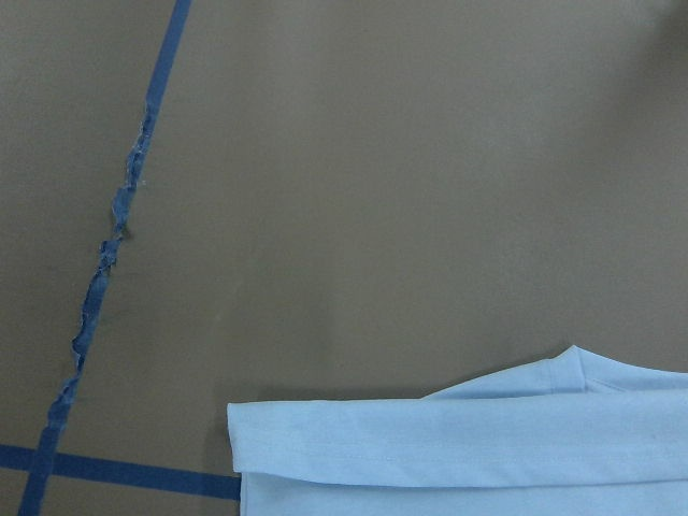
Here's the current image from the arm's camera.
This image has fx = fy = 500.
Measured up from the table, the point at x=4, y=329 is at 0.0 cm.
